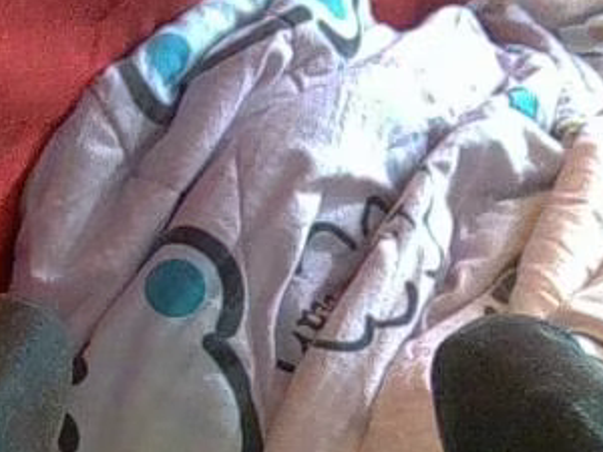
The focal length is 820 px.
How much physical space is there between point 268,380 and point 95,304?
8.2cm

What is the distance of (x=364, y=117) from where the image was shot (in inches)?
15.29

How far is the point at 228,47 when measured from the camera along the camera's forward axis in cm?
37.6

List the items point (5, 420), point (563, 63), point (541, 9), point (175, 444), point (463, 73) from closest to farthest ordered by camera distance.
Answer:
point (5, 420)
point (175, 444)
point (463, 73)
point (563, 63)
point (541, 9)

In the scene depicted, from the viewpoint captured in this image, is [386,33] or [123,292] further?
[386,33]

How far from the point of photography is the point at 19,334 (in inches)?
3.47

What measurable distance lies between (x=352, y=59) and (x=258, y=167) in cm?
9.2

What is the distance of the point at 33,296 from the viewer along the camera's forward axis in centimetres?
34.4

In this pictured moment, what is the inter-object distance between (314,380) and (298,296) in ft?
0.125

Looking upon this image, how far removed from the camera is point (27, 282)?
343 millimetres

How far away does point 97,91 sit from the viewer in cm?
33.9

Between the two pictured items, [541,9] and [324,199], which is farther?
[541,9]

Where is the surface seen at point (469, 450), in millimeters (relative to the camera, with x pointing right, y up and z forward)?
(19, -26, 95)

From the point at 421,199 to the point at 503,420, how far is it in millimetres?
297

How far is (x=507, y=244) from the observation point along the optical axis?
1.277ft

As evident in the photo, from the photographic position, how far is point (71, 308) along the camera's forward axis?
34.6 centimetres

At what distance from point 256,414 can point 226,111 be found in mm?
134

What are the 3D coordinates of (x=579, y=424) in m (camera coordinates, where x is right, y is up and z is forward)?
(0.025, -0.018, 0.075)

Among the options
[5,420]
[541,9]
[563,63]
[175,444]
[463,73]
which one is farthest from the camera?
[541,9]

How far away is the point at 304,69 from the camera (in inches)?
15.27

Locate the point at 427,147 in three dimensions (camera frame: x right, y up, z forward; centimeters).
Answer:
(5.9, 3.7, 40.8)

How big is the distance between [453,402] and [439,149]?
311mm
